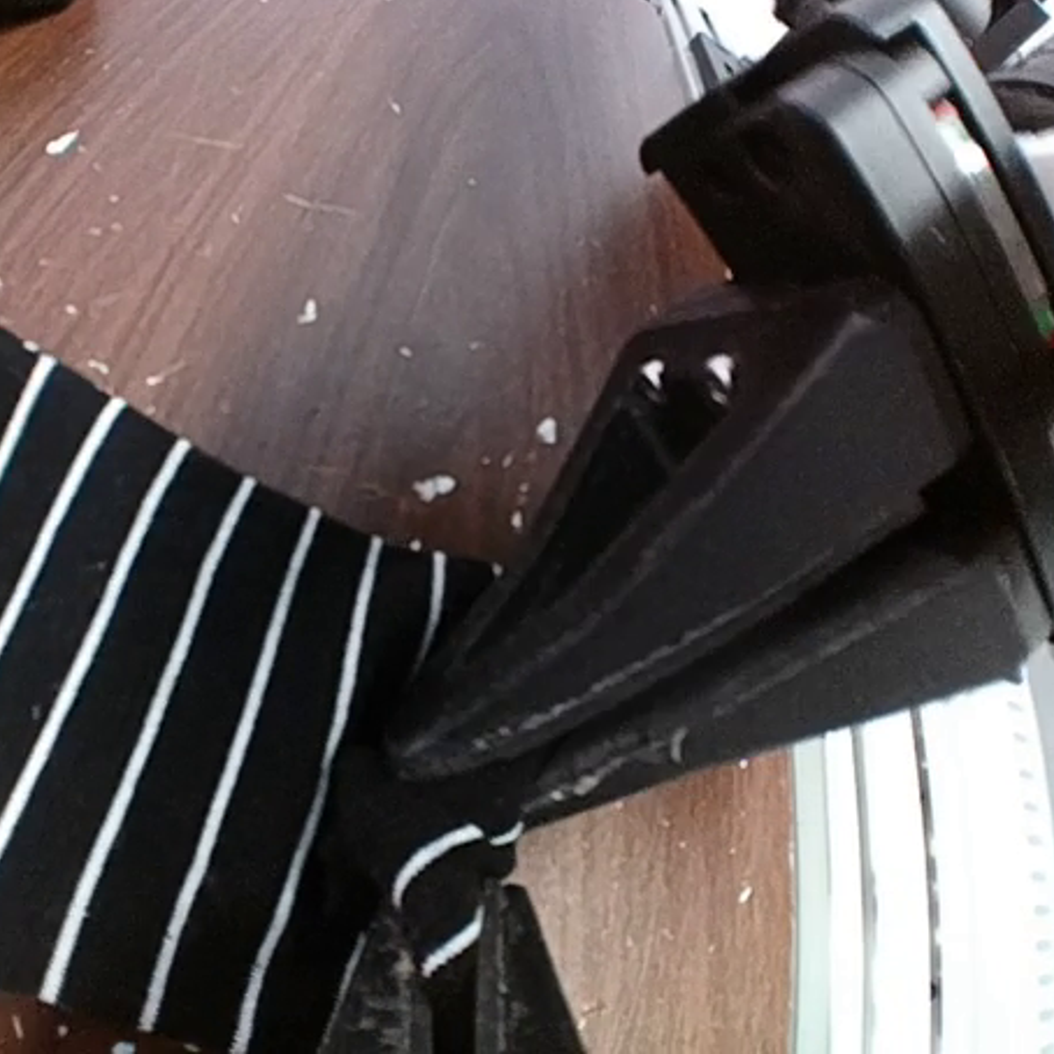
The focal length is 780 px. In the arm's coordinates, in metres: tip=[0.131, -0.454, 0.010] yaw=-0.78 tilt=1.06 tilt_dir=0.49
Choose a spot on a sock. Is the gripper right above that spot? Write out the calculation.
Sock: pixel (40, 688)
Going straight down, the gripper lands at: (427, 919)
Error right in the picture ~ -0.056 m
Error up in the picture ~ 0.022 m
Picture right, in the arm's axes = (cos(yaw), sin(yaw)) = (cos(-0.78), sin(-0.78)) = (0.711, -0.703)
Picture up, in the arm's axes = (-sin(yaw), cos(yaw)) = (0.703, 0.711)
Move = error right * picture right + error up * picture up = -0.056 * (0.711, -0.703) + 0.022 * (0.703, 0.711) = (-0.024, 0.055) m
Goal = tip + move = (0.131, -0.454) + (-0.024, 0.055) = (0.107, -0.399) m
Distance to move = sqrt((-0.024)**2 + 0.055**2) = 0.060 m
Lined up (within 0.02 m)? 0.060 >= 0.02, so no
